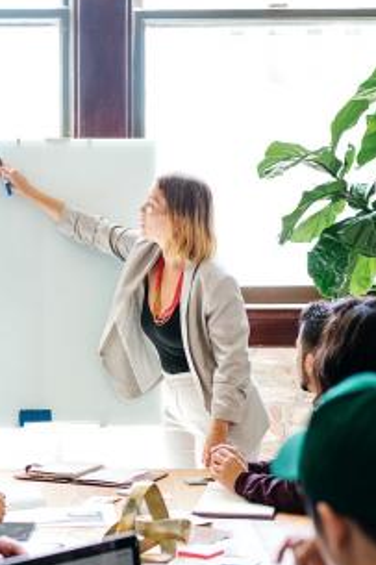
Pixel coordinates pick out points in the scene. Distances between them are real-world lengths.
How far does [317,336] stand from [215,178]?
2.47 m

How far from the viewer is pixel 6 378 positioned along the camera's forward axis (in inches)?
196

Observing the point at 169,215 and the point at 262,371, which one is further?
the point at 262,371

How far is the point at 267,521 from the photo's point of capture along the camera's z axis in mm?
3164

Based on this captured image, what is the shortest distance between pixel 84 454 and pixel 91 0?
72.1 inches

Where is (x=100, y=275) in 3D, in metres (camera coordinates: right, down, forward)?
(-0.33, -0.03, 5.06)

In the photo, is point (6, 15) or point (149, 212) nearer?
point (149, 212)

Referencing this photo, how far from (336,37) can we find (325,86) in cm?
20

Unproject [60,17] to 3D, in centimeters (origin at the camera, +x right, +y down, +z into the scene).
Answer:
(-52, -107, 547)

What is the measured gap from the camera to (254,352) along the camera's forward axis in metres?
5.36

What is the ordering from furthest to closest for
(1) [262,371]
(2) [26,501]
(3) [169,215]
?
(1) [262,371], (3) [169,215], (2) [26,501]

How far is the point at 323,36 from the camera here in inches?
220

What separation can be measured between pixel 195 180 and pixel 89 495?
51.4 inches

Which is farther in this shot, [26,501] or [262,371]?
[262,371]

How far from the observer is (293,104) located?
556cm

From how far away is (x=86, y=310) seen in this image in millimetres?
5033

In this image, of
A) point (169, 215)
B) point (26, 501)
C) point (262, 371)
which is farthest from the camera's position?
point (262, 371)

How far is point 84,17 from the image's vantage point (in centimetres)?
540

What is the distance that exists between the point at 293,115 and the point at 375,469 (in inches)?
173

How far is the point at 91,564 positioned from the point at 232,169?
3843 mm

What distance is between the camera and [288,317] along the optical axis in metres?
5.37

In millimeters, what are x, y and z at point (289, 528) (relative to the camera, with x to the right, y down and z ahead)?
(240, 577, 3058)

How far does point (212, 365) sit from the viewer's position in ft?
14.6
